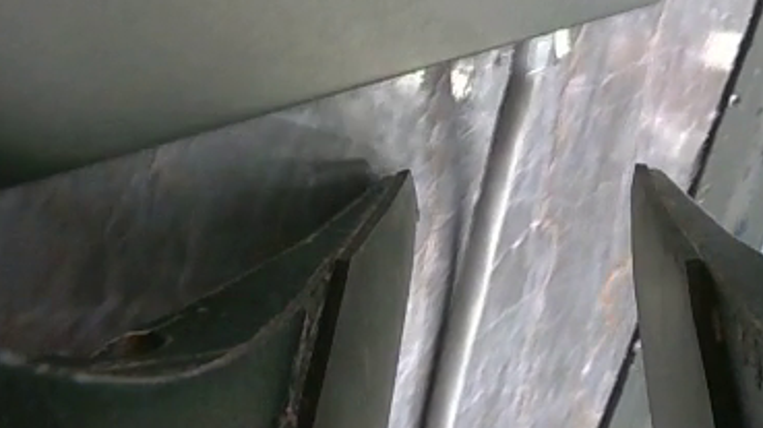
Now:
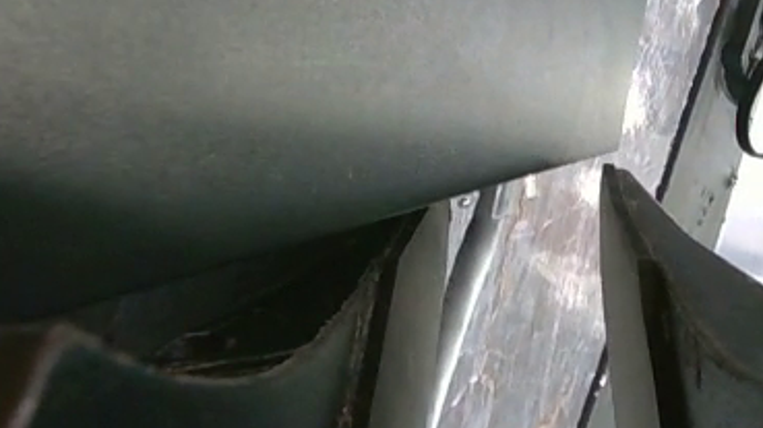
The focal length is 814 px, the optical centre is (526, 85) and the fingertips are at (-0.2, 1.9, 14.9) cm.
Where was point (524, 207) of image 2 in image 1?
[579, 63]
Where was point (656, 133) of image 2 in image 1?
out of view
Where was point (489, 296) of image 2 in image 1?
[545, 147]
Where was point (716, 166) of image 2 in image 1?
out of view
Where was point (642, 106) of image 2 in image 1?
out of view
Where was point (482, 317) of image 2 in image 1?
[540, 166]
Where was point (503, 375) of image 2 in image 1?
[568, 221]
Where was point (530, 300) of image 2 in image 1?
[593, 153]
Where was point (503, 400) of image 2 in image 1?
[569, 244]
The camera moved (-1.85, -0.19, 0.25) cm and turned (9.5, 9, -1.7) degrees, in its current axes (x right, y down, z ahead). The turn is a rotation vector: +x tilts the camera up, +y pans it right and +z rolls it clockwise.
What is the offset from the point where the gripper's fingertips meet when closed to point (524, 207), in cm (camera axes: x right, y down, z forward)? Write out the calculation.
Same point in image 1: (579, 63)
Lens distortion: small
Without the rotation = (579, 63) rotated by (-9.5, -9, 1.7) degrees = (449, 199)
Shift in x = 449 - 524 = -75 px
Pixels from centre = 449 - 526 = -77 px
Depth = (focal length * move right - pixels from centre * move ahead) / shift = (814 * (-1.85) - (-77) * 0.25) / (-75) = (-1505.9 - (-19.25)) / (-75) = -1486.65 / (-75) = 19.8 cm
Right of the camera = (x - centre x) * depth / focal length = (524 - 526) * 19.8 / 814 = 0.0 cm
Down from the camera = (y - centre y) * depth / focal length = (207 - 85) * 19.8 / 814 = 3.0 cm
Offset = (right, down, depth) - fingertips = (0.0, 3.0, 19.8) - (-0.2, 1.9, 14.9) = (0.2, 1.1, 4.9) cm
Is that point where the fingertips would close? no
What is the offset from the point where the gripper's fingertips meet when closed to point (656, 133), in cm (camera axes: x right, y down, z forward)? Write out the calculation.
Same point in image 1: out of view, so can't triangulate
Estimated depth ~ 29.0 cm
Right of the camera = (x - centre x) * depth / focal length = (656 - 526) * 29.0 / 814 = 4.6 cm
Down from the camera = (y - centre y) * depth / focal length = (133 - 85) * 29.0 / 814 = 1.7 cm
Offset = (right, down, depth) - fingertips = (4.6, 1.7, 29.0) - (-0.2, 1.9, 14.9) = (4.8, -0.2, 14.1) cm
Is that point where the fingertips would close? no
